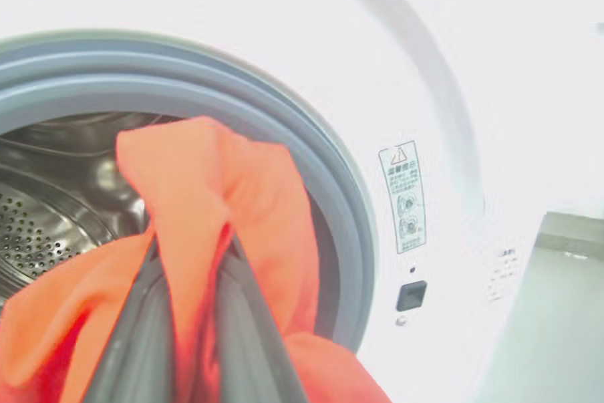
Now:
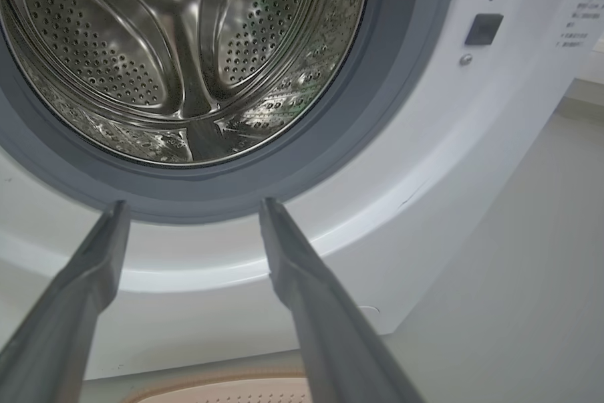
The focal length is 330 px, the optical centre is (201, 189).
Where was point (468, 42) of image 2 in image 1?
[399, 308]
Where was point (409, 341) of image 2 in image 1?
out of view
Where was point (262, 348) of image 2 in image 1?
out of view
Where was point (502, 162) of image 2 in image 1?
[462, 401]
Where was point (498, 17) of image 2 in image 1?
[422, 283]
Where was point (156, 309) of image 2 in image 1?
out of view
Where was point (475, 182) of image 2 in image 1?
out of view
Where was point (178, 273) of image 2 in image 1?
out of view
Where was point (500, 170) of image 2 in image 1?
out of view
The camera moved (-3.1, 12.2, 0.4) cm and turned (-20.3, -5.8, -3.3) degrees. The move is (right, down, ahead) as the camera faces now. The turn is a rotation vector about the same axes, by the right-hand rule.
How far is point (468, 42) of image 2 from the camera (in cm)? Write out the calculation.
Match in image 1: (399, 308)
Lens distortion: too large to triangulate
Depth: about 24.0 cm
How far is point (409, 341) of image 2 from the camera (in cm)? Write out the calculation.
Match in image 1: out of view, so can't triangulate
Depth: about 53.4 cm
